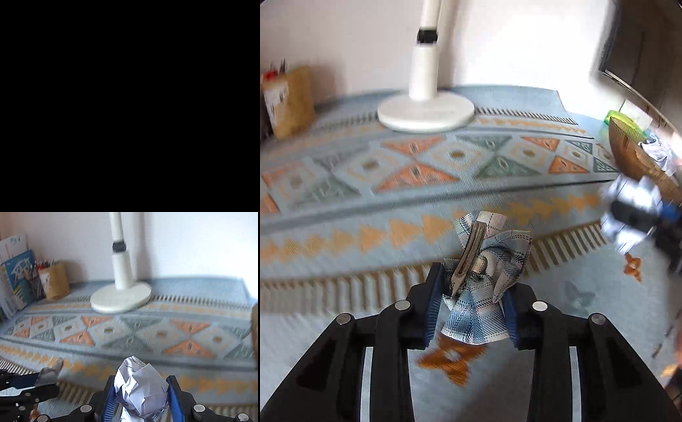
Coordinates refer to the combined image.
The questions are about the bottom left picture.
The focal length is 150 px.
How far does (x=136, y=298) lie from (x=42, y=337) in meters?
0.226

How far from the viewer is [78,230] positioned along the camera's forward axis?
406 mm

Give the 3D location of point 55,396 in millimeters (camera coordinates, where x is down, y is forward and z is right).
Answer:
(99, 159, -99)

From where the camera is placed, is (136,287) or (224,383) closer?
(224,383)

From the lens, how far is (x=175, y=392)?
8.4 centimetres

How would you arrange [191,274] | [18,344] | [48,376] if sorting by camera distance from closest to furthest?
[48,376] → [18,344] → [191,274]

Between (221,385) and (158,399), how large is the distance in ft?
0.362

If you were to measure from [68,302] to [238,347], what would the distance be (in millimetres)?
423

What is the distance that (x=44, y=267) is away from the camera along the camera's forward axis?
420 mm

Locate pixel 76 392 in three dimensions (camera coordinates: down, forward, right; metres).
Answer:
(0.095, 0.169, -0.071)

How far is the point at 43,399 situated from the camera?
0.467 ft

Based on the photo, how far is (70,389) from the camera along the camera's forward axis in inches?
6.85

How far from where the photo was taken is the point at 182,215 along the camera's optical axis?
308 mm

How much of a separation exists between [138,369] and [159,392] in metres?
0.023

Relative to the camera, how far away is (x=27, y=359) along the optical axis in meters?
0.237

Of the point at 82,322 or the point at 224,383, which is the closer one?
the point at 224,383

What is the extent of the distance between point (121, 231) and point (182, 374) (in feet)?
1.134

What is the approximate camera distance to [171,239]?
357 mm

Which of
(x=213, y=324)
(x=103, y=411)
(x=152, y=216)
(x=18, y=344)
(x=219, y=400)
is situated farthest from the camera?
(x=152, y=216)

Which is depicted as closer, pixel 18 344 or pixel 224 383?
pixel 224 383

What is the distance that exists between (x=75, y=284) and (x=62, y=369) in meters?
0.398

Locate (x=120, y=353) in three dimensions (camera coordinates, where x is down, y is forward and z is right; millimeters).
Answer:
(54, 217, -13)

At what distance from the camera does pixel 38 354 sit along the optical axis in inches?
9.65
